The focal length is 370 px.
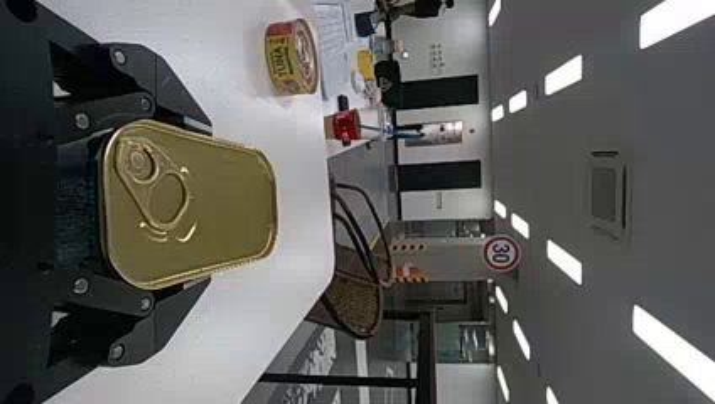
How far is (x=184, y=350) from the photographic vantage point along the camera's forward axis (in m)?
0.222

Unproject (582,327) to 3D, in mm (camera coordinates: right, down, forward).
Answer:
(2641, 1527, 4356)

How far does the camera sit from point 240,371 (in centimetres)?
28.5

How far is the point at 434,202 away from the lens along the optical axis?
29.821 ft

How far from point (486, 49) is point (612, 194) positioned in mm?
5529

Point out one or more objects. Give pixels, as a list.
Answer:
- can [215, 228]

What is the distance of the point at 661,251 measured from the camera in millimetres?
2860

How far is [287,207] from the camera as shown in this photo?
1.304 feet

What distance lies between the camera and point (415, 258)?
7.451 metres

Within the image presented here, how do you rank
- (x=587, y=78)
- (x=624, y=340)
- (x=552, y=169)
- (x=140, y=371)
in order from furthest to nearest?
(x=552, y=169) → (x=587, y=78) → (x=624, y=340) → (x=140, y=371)

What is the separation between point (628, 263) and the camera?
3.334 meters

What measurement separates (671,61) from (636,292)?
6.306 feet

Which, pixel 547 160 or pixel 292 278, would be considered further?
pixel 547 160

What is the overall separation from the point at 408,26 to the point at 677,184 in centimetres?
673.5

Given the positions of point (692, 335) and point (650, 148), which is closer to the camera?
point (692, 335)

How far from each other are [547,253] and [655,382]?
260.2 centimetres

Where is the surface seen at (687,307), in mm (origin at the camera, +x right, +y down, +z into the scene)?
(2340, 771, 2618)

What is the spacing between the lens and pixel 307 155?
474mm
